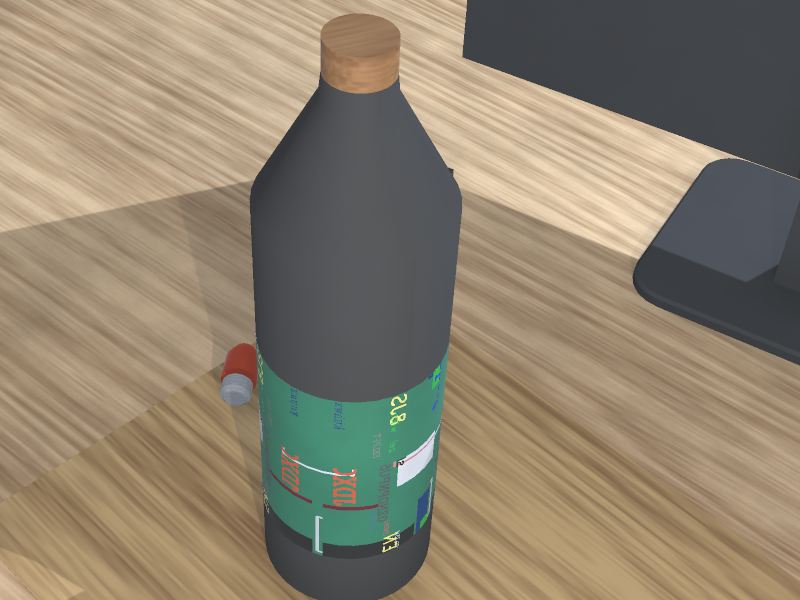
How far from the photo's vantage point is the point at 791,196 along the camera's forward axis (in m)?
0.919

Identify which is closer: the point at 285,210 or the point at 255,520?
the point at 285,210

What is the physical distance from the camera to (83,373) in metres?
0.784

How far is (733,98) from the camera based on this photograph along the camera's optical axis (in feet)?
2.690

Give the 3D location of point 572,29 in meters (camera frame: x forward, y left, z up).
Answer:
(0.852, -0.111, 0.174)

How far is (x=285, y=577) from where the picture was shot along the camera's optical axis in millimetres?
683

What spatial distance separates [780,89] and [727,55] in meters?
0.038

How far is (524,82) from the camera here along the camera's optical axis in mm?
1023

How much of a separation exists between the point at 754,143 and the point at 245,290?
33.4 centimetres

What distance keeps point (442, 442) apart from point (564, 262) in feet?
0.587

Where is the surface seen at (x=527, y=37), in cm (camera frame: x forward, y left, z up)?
(87.4, -8.4, 17.3)

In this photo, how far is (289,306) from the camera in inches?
21.32

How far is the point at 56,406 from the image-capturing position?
0.765m

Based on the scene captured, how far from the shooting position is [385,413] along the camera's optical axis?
0.579m

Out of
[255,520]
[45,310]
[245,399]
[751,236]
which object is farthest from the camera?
[751,236]

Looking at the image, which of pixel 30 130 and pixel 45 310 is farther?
pixel 30 130

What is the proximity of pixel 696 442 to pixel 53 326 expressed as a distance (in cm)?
39.3
